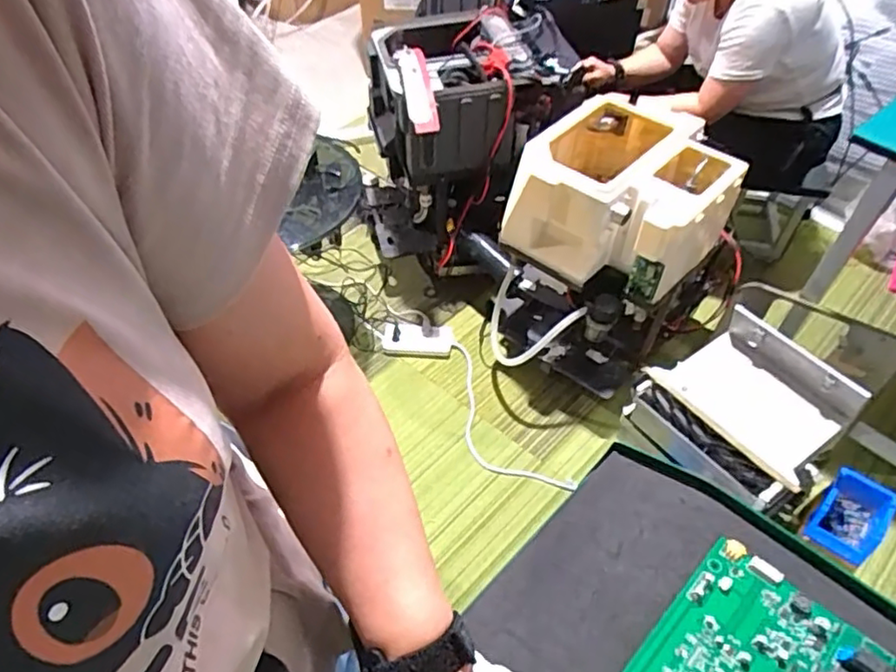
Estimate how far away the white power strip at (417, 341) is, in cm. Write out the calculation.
Edge pixels: (380, 337), (454, 341)
Physical span ≈ 21.0 cm
Span in the image = √((454 - 380)² + (341 - 337)²) = 74 px
Focal length ≈ 630 px
Depth = focal length · physical span / span in the image = 630 · 21.0 / 74 = 178.8 cm
